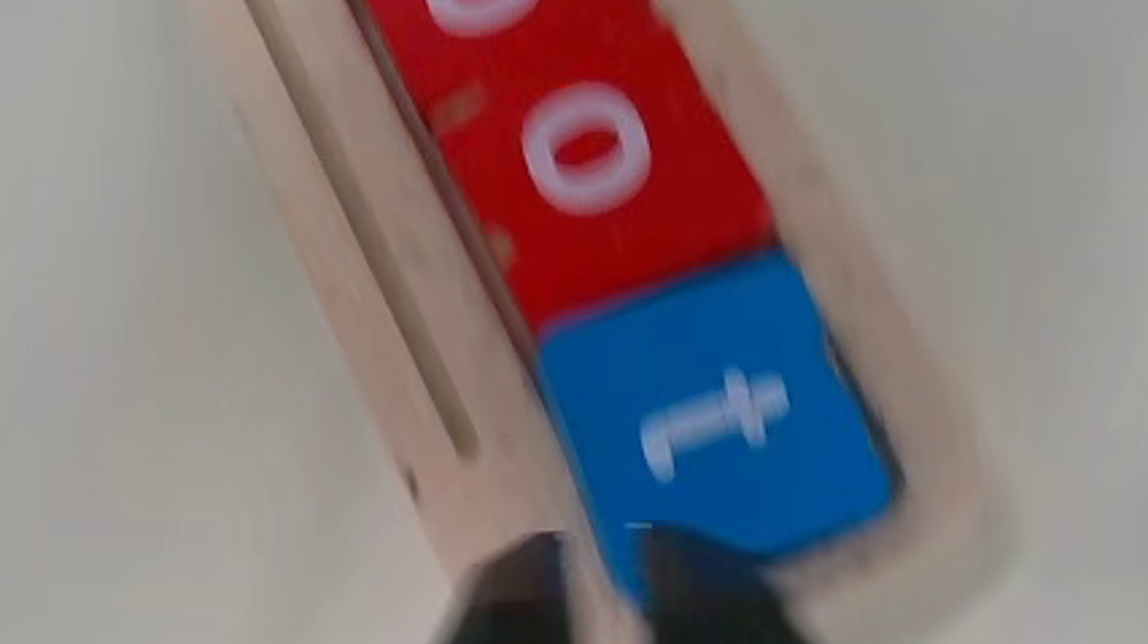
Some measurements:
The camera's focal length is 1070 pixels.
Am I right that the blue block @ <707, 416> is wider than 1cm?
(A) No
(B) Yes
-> B
